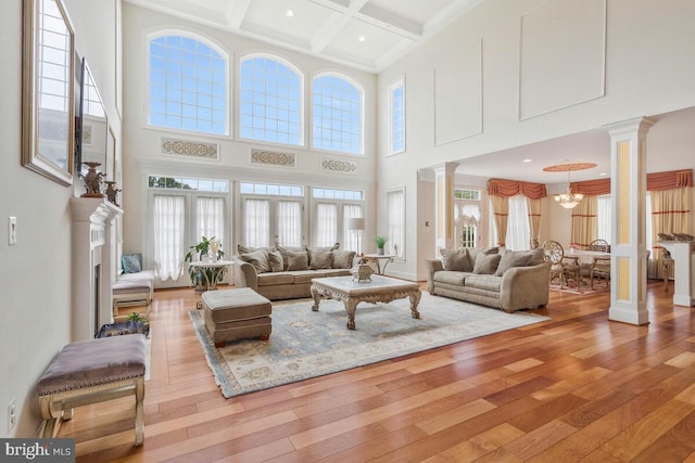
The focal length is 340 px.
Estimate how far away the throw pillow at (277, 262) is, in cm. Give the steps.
Endpoints: (276, 249), (276, 272)
Actual size: about 38.8 cm
Size in pixels = 272 - 249 = 23 px
Depth = focal length * actual size / size in pixels = 340 * 38.8 / 23 = 573.6 cm
